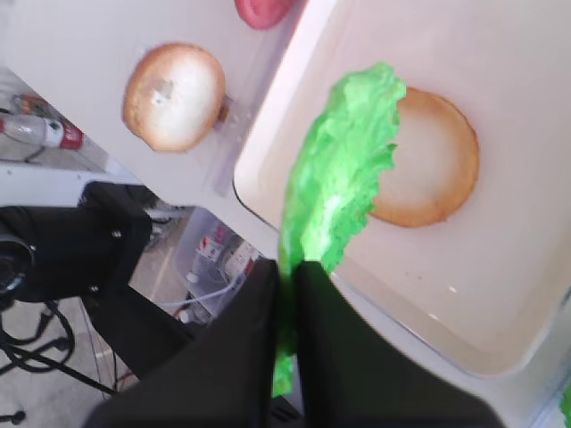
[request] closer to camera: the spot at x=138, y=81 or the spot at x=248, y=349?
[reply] spot at x=248, y=349
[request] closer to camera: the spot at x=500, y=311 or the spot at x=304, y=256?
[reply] spot at x=304, y=256
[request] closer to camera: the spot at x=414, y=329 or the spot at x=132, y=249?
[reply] spot at x=414, y=329
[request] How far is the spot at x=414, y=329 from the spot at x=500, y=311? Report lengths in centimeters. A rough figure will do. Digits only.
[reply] 6
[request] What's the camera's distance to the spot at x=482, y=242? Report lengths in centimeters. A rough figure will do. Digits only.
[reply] 30
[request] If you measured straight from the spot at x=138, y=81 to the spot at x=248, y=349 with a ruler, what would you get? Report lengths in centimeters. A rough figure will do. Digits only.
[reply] 31
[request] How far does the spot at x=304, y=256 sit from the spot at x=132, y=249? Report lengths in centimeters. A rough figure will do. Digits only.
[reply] 41
